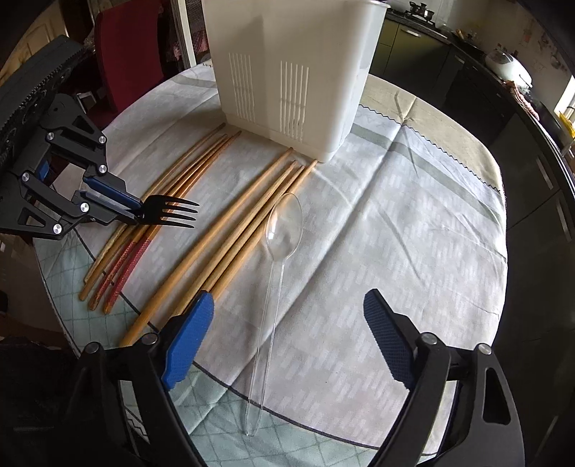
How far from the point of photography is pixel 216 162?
0.665 feet

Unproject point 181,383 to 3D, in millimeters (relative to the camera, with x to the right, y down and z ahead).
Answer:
(-77, 107, 124)

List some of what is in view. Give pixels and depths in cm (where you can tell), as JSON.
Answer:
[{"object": "red chair", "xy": [122, 43]}, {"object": "holder", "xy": [295, 72], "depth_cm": 12.7}, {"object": "pale checked cloth", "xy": [395, 234], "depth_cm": 17.5}, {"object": "clear plastic spoon", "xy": [278, 247]}]

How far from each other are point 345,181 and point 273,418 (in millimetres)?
205

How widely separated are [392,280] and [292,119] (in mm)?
157

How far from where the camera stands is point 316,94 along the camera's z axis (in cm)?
13.7

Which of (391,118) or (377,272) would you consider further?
(391,118)

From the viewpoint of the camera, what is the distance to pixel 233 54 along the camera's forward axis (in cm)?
13.4

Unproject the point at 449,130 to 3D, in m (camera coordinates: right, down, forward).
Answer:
(0.266, -0.173, 0.255)

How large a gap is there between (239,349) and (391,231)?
0.154 meters

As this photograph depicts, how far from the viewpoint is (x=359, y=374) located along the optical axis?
13.1 centimetres

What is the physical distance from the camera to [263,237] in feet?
0.564

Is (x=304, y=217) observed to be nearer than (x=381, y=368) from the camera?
No

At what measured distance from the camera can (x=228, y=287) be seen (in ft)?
0.510

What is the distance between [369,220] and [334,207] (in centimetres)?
3.3

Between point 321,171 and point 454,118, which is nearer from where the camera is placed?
point 321,171

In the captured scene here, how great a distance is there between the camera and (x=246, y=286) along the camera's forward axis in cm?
15.6

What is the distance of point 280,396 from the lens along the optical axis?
0.124 m
